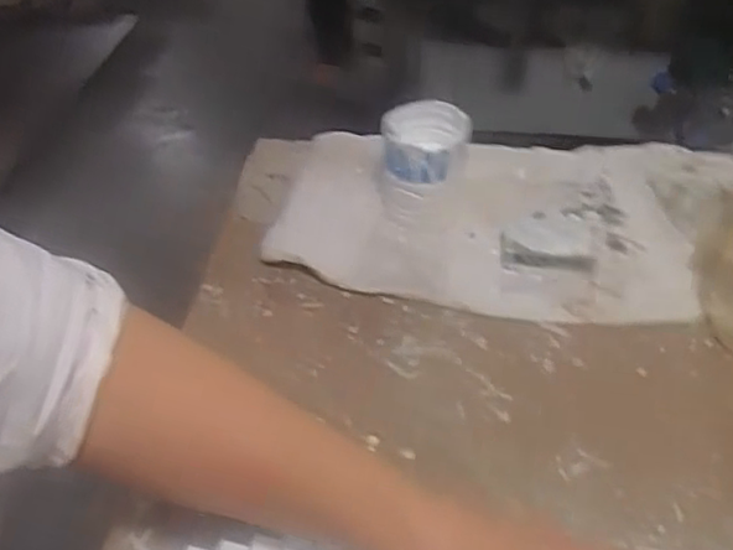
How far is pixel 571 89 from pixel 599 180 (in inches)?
40.26

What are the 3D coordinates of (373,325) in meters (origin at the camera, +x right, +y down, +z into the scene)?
(0.005, 0.037, 0.592)

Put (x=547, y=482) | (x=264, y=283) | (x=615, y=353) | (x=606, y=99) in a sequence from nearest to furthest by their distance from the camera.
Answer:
(x=547, y=482), (x=615, y=353), (x=264, y=283), (x=606, y=99)

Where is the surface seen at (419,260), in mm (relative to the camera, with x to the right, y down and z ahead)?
(41, -11, 626)

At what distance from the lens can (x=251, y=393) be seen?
375 mm

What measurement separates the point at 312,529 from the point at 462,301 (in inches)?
10.47

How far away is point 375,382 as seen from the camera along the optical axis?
21.78 inches

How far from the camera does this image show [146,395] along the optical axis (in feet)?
1.199

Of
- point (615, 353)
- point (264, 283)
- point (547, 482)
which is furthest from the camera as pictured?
point (264, 283)

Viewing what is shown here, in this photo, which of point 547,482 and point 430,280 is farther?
point 430,280

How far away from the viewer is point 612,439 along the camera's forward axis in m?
0.516

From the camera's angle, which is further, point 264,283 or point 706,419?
point 264,283

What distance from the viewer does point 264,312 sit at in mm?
607

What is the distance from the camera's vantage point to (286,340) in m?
0.586

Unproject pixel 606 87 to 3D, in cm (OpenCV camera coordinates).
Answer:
(48.7, -38.1, 161.8)

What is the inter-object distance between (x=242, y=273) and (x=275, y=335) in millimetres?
70

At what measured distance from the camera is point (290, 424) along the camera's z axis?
372 mm

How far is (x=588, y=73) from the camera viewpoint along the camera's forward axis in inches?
63.41

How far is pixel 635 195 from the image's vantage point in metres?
0.684

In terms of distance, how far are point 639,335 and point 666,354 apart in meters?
0.024

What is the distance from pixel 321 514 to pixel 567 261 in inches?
12.72

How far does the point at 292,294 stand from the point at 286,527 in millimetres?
257

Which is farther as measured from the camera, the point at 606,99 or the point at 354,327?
the point at 606,99
